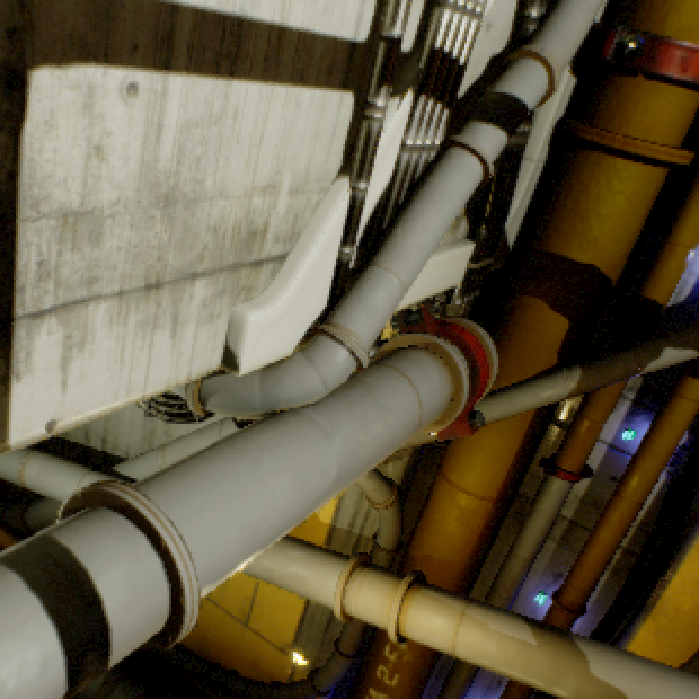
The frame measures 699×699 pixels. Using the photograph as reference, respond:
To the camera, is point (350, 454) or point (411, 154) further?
point (411, 154)

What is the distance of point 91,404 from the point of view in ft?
8.11

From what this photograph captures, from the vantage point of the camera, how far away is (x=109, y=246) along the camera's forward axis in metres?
2.26

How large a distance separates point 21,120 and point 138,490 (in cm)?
119

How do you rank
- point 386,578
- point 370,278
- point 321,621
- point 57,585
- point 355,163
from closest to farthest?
point 57,585 → point 355,163 → point 370,278 → point 386,578 → point 321,621

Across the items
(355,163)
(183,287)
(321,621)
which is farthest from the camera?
(321,621)

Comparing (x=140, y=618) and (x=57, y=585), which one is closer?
(x=57, y=585)

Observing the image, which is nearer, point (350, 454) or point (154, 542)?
point (154, 542)

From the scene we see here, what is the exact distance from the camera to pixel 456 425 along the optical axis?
4799mm

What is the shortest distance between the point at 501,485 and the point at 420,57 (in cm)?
405

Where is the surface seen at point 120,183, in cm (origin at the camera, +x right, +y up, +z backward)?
(-71, 50, -221)

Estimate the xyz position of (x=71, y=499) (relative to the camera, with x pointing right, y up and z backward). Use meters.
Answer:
(-1.00, -0.54, -2.45)

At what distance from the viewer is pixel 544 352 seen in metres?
5.94

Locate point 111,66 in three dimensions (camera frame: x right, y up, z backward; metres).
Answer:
(-0.66, 0.77, -2.02)

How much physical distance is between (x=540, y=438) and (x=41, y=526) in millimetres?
6577

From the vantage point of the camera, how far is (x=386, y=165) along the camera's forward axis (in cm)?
352

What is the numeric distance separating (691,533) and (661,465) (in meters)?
0.75

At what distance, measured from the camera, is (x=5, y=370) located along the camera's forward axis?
2073 millimetres

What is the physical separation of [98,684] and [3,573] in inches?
314

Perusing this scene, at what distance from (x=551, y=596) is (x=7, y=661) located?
588cm

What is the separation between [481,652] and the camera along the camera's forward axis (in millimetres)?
5650

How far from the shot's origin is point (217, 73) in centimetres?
241

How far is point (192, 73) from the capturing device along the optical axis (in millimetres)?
2305
